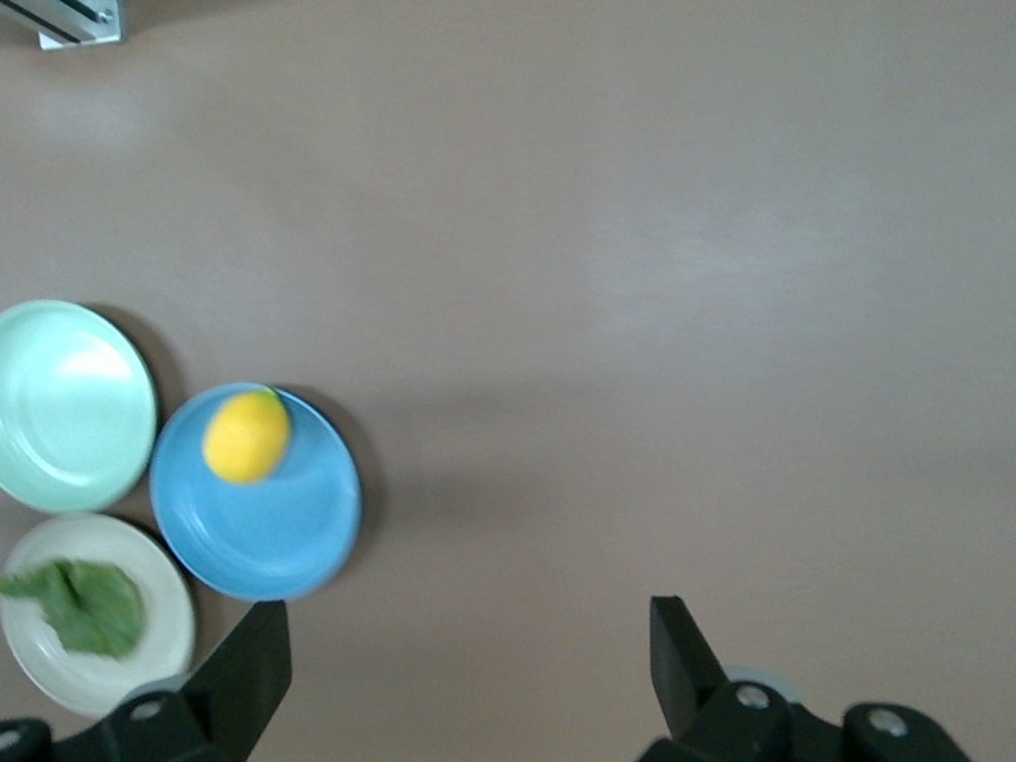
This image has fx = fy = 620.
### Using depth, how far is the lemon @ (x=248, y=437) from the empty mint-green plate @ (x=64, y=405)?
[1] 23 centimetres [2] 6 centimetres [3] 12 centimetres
[1] 23 centimetres

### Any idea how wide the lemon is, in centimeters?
6 centimetres

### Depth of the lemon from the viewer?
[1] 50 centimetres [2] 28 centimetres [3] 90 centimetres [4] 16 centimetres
[1] 50 centimetres

